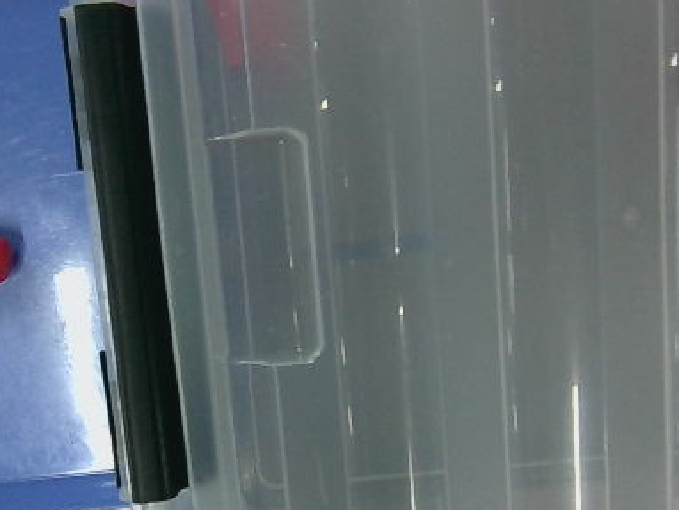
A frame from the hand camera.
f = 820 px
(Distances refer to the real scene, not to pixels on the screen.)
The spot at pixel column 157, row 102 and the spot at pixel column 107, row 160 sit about 1.1 in from each other.
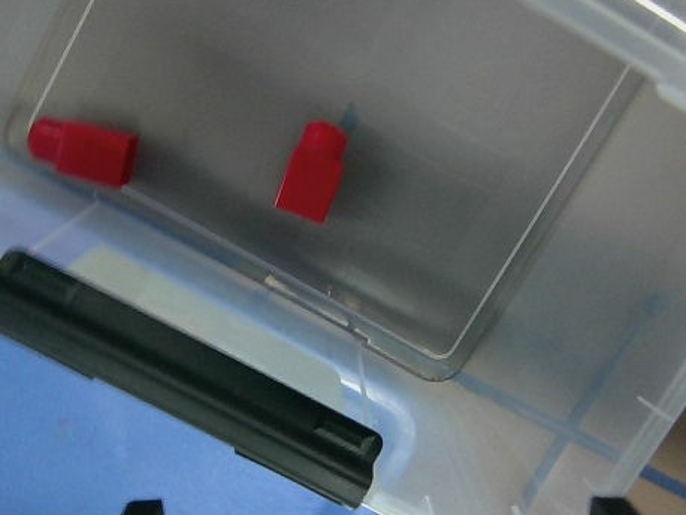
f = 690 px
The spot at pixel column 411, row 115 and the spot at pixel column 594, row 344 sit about 7.9 in from each other.
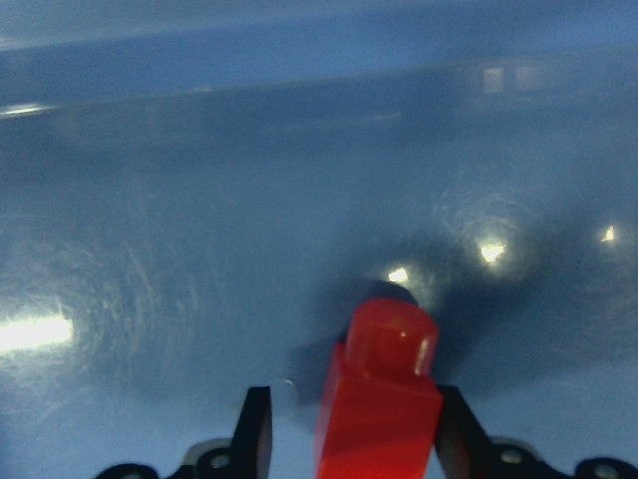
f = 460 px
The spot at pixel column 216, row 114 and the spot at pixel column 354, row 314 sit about 3.1 in from each other.
